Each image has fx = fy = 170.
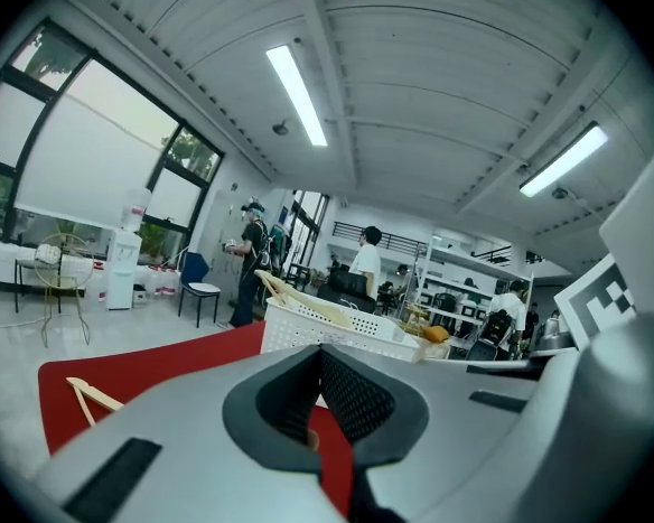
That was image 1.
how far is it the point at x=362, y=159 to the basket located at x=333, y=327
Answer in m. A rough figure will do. roughly 2.8 meters
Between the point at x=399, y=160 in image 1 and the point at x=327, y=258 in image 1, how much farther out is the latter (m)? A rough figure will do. I'd say 2.8 meters.
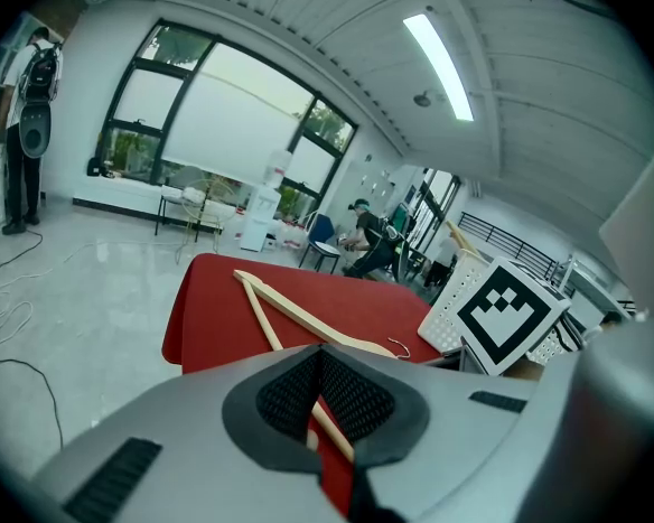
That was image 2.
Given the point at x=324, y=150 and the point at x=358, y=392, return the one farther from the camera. the point at x=324, y=150
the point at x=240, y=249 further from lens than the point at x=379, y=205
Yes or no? No.
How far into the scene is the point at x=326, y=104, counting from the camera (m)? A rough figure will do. Its depth is about 2.2 meters.
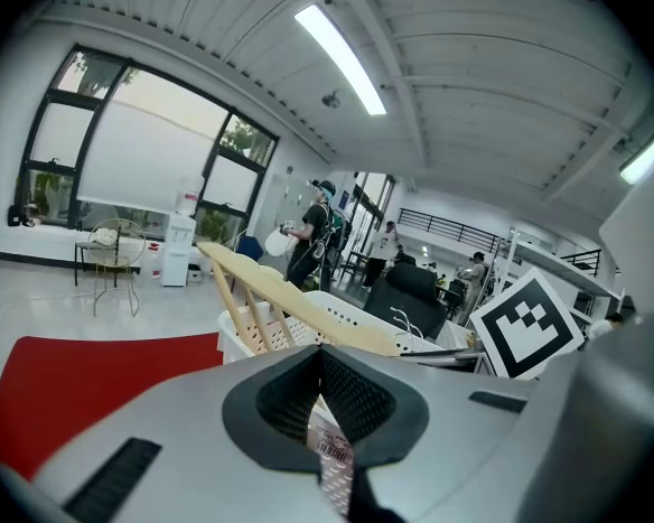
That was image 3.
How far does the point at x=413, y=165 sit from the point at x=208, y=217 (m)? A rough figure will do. Just about 3.5 meters.
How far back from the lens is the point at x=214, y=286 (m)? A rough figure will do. 2.1 meters.
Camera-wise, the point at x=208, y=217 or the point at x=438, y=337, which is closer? Should be the point at x=438, y=337.
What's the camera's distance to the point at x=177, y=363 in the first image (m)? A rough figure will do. 0.3 meters from the camera.
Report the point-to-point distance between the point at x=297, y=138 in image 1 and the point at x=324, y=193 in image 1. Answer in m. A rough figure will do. Roughly 1.3 meters.
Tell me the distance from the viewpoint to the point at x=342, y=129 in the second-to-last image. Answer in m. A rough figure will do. About 2.6 meters.
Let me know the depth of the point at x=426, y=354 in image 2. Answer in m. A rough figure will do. 0.3 meters, roughly.
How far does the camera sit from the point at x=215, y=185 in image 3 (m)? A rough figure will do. The depth is 2.2 meters.
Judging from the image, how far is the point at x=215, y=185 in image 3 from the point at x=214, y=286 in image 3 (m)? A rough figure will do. Approximately 1.5 meters.
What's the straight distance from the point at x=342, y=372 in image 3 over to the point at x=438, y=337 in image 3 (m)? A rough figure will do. Around 2.2 meters, point to point.
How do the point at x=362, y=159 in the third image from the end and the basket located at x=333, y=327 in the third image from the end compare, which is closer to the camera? The basket located at x=333, y=327 in the third image from the end sits closer.
